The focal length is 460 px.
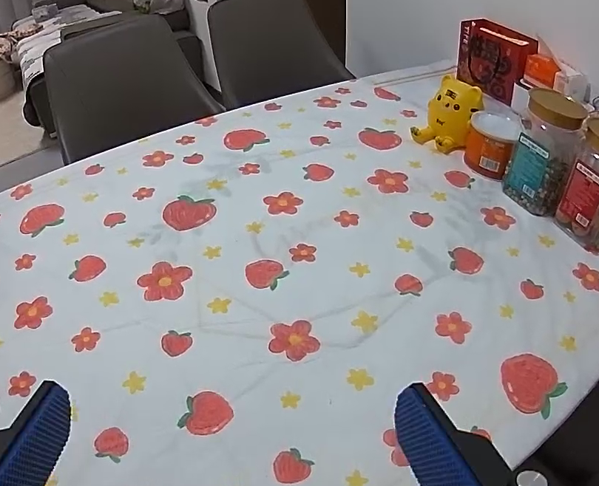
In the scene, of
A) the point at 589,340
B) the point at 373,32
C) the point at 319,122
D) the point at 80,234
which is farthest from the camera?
the point at 373,32

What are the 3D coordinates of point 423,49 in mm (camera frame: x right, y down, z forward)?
(381, -570, 1236)

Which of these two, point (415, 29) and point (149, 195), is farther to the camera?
point (415, 29)

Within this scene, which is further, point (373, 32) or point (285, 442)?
point (373, 32)

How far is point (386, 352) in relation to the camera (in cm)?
47.0

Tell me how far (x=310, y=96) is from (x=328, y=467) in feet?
2.520

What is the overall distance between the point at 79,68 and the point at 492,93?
3.378ft

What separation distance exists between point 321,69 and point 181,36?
4.768 feet

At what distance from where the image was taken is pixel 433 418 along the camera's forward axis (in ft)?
0.353

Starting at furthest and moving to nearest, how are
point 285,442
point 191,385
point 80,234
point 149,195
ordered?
point 149,195 > point 80,234 > point 191,385 > point 285,442

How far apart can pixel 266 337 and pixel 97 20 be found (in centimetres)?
270.1

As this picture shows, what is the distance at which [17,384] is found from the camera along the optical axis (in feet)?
1.367

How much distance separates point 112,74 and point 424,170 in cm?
84.3

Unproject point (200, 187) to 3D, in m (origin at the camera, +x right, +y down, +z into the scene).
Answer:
(-0.152, -0.087, 0.690)

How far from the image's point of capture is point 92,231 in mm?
614

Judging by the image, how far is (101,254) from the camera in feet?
1.889

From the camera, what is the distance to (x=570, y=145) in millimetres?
581

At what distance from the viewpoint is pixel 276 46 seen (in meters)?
1.332

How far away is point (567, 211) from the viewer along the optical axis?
61.0cm

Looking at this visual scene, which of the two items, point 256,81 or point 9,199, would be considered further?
point 256,81

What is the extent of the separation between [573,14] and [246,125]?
30.94 inches

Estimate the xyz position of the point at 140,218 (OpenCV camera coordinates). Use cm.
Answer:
(-23.0, -3.8, 63.4)

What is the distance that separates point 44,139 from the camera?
239.2 cm
